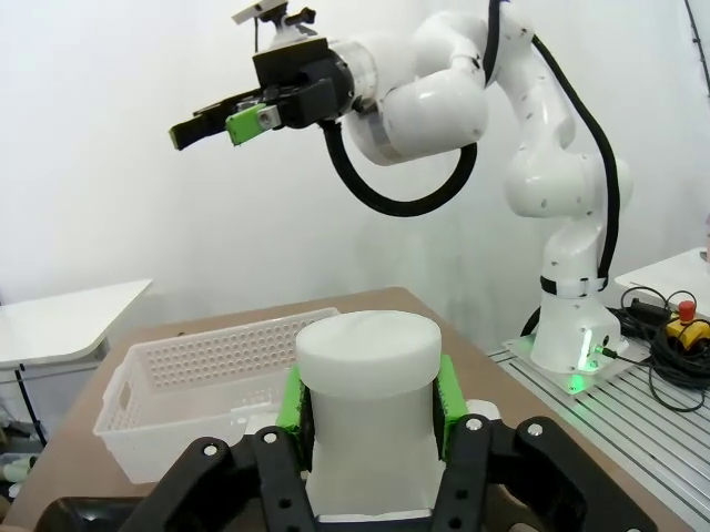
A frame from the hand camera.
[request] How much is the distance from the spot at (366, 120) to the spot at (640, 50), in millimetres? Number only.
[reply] 1842
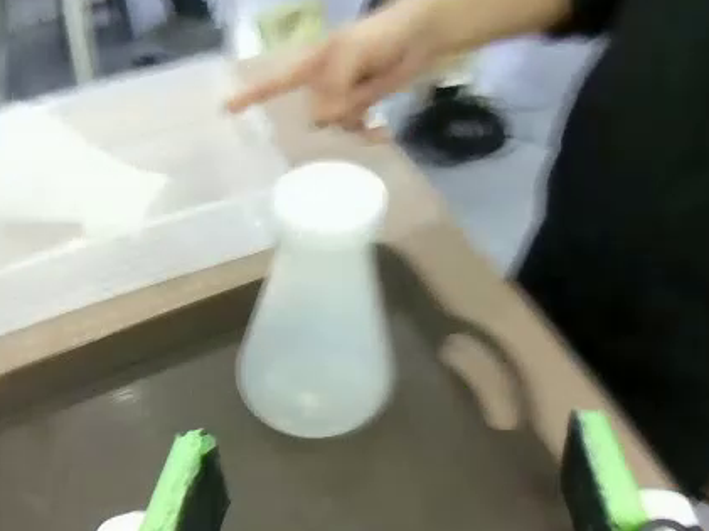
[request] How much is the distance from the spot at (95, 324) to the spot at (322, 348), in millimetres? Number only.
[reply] 209
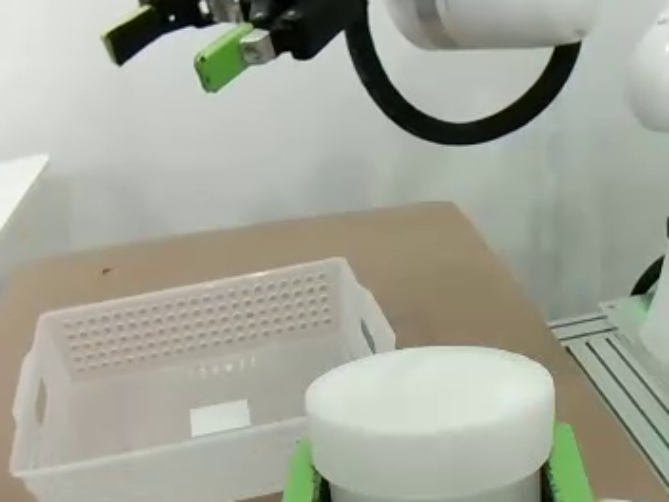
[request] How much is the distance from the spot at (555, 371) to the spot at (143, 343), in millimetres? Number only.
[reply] 370
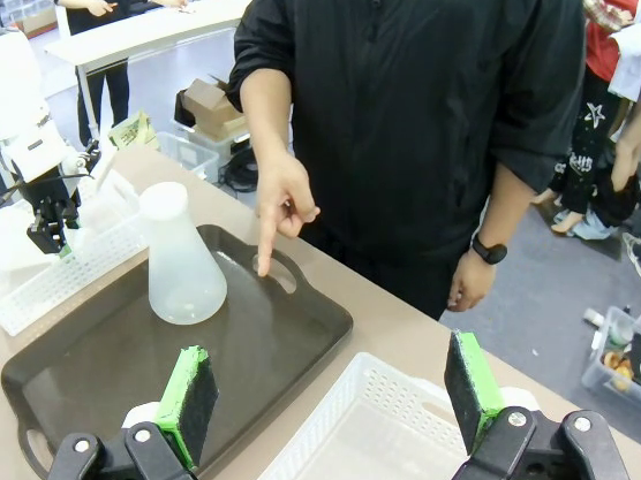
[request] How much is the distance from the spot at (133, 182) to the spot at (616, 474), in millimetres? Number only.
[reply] 812
